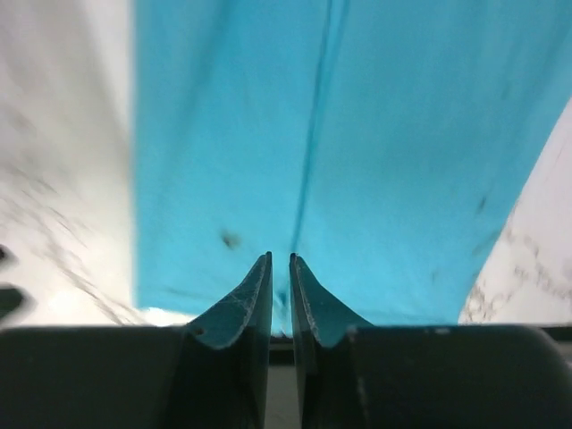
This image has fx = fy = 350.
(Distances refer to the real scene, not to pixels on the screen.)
est. distance point (416,290) to point (35,53): 25 centimeters.
point (553,89) depth from viewpoint: 16 centimeters.
depth reading for point (416,290): 22 centimeters.
